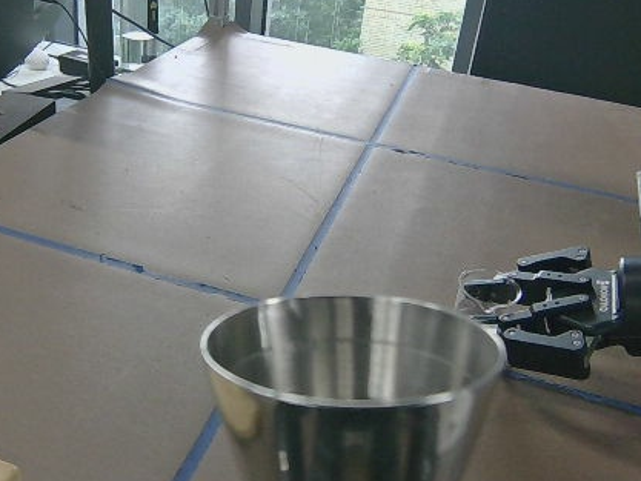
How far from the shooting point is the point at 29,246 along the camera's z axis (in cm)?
65.5

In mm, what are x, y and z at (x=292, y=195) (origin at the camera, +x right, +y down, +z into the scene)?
(-31, -51, 808)

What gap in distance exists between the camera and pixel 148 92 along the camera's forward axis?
1020 millimetres

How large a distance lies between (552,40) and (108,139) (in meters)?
1.230

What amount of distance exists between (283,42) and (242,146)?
19.56 inches

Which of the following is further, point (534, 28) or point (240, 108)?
point (534, 28)

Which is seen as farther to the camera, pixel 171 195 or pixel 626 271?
pixel 171 195

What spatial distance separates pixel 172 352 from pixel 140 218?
0.208m

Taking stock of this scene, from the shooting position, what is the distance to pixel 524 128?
1082 mm

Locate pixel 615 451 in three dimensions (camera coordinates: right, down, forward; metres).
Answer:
(0.212, 0.152, 0.535)

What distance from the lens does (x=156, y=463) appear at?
468 mm

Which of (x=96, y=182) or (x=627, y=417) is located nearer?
(x=627, y=417)

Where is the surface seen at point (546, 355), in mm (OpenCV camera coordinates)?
(165, 84, 536)

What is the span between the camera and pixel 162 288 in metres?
0.630

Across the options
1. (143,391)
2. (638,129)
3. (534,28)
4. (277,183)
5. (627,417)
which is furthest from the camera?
(534,28)

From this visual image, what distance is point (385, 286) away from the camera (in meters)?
0.678

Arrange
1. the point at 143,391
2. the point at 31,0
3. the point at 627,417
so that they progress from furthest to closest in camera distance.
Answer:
the point at 31,0 → the point at 627,417 → the point at 143,391

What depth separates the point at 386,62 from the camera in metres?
1.299

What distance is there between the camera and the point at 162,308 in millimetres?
605

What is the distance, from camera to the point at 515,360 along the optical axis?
1.817 ft

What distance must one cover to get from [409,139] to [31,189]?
0.505 metres

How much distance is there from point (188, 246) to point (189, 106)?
37.0 cm

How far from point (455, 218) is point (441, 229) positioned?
0.112 feet
